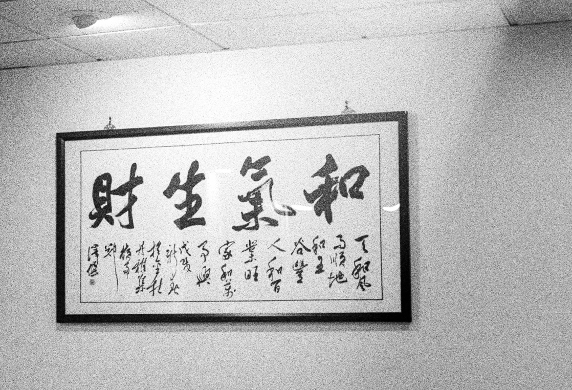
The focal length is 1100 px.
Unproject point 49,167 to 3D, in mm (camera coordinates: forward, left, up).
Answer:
(5274, 1144, 134)

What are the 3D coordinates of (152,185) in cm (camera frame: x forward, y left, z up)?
(512, 63, 5)

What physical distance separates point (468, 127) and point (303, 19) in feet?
2.78

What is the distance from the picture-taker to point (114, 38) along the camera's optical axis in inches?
190

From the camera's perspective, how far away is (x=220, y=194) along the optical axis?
5.03 meters

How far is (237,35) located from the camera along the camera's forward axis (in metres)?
4.81

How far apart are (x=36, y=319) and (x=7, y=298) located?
0.19 meters

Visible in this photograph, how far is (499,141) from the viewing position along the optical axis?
4.72 metres

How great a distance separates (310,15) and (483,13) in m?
0.70

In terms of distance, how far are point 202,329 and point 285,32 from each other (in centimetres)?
138

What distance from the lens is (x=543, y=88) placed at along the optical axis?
15.4 feet

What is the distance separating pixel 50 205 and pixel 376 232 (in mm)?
1601

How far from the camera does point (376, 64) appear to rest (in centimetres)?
488

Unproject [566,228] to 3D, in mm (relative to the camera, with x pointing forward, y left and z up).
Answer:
(4609, -1156, -140)

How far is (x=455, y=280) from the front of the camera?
4700 mm

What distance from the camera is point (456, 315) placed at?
4681 mm

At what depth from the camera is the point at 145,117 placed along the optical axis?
5182 mm

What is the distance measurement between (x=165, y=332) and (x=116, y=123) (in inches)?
40.4
